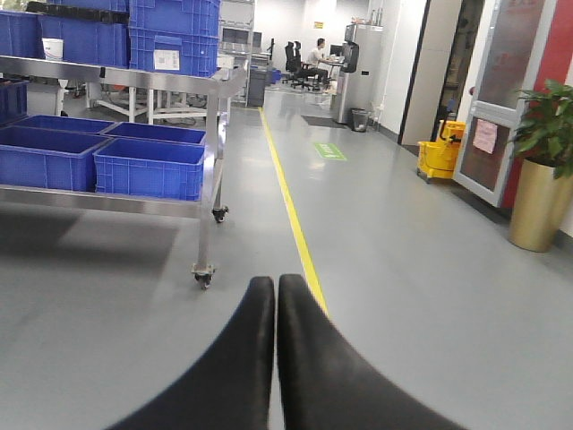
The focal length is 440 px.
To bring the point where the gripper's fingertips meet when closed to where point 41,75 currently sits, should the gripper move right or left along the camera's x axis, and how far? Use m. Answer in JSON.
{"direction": "left", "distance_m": 0.811}

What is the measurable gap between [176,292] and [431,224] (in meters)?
1.810

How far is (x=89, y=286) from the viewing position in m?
1.772

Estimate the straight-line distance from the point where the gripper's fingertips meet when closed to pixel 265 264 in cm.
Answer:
202.0

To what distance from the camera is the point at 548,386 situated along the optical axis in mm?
1547

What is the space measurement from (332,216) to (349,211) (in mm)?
185

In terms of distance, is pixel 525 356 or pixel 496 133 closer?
pixel 525 356

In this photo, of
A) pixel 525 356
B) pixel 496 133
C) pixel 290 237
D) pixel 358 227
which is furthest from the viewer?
pixel 496 133

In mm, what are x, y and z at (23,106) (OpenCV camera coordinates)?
(-1225, -433, 2130)

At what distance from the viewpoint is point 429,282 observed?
7.077 ft

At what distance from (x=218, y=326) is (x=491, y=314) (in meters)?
1.189

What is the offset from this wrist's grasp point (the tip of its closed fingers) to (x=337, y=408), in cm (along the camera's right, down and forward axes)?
(0.8, -0.1, -5.9)

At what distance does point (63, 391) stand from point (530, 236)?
2.563 metres

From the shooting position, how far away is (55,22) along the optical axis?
160.5 cm

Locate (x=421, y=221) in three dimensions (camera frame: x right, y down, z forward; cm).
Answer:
(94.0, 16.8, 293.0)

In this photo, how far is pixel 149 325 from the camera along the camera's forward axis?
159.0 cm

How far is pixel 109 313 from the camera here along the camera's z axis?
64.19 inches

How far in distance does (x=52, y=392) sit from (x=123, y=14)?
50.94 inches

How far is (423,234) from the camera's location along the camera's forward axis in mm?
2743

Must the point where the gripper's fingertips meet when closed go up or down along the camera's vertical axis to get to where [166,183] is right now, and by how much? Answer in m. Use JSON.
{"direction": "up", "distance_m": 0.081}

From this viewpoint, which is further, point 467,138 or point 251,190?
point 467,138

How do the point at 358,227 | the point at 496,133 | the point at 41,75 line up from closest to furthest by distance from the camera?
the point at 41,75, the point at 358,227, the point at 496,133

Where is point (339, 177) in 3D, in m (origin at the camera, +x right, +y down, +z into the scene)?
(0.509, -0.155, 3.691)

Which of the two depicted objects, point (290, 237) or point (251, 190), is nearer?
point (290, 237)

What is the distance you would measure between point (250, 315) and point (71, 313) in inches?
67.86

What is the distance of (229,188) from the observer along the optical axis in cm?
309.3

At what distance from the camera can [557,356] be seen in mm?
1717
